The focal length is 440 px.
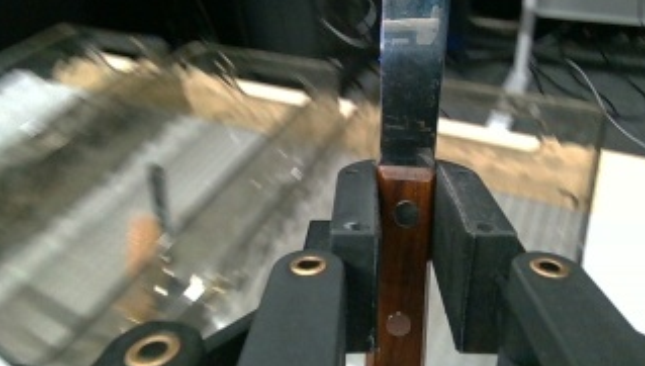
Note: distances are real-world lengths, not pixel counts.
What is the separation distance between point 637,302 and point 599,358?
25.8cm

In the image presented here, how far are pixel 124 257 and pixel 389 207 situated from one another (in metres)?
0.29

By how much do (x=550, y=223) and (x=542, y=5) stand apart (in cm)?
138.3

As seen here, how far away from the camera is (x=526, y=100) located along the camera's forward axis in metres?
0.28

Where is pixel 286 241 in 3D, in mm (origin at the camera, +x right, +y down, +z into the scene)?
(-21, 34, 264)

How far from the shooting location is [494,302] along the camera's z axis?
72mm

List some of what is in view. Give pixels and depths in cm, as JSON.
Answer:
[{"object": "wooden-handled knife", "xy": [413, 85], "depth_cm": 8.6}]

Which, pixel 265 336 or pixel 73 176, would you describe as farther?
pixel 73 176

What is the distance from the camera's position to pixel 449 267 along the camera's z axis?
0.264 ft

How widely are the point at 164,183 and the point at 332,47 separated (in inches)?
49.68

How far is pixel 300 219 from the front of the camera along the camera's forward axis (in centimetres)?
27.2

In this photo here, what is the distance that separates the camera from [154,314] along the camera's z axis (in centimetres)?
24.2

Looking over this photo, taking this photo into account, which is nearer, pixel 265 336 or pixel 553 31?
pixel 265 336

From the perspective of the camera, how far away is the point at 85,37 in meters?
0.49

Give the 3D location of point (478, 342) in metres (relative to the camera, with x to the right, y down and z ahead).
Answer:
(0.026, 0.027, 0.073)

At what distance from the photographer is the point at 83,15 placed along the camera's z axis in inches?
52.14

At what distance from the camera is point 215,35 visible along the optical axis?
1.58 meters

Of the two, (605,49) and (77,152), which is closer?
(77,152)
